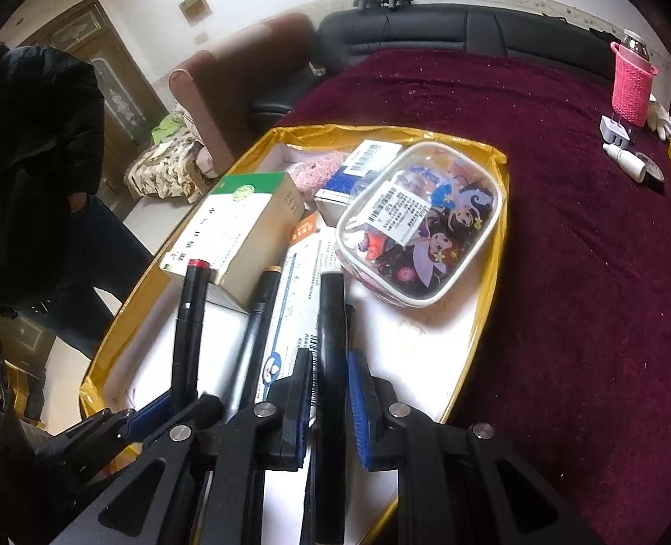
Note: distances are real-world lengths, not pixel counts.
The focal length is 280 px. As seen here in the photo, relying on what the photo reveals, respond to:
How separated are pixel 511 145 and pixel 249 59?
134.8 cm

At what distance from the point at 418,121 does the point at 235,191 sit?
8.77 inches

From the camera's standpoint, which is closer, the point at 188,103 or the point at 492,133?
the point at 492,133

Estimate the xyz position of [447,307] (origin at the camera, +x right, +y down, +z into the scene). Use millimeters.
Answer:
(66, 20, 152)

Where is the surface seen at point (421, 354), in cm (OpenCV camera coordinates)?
(4.8, 4.5, 14.3)

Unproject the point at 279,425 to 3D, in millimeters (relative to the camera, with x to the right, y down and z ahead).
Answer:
(-17, 47, 74)

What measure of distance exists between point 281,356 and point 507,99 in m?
0.419

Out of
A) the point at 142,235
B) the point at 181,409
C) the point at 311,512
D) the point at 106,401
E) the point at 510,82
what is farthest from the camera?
the point at 142,235

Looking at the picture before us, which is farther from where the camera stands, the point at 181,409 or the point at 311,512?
the point at 181,409

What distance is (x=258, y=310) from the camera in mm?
170

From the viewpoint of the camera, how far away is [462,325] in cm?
14.4

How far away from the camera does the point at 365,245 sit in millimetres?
140

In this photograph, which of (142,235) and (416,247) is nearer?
(416,247)

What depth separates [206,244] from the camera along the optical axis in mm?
175

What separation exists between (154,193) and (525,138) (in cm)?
239.3

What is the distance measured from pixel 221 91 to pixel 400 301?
1315 millimetres

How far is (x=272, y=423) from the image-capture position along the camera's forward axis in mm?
72

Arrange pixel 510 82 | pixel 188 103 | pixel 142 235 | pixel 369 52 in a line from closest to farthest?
pixel 510 82 < pixel 188 103 < pixel 369 52 < pixel 142 235

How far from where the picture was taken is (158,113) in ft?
7.236

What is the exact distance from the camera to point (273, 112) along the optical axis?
1103mm

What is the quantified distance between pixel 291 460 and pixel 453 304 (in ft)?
0.412

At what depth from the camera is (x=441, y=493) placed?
1.71 inches

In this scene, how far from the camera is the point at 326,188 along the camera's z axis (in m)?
0.186
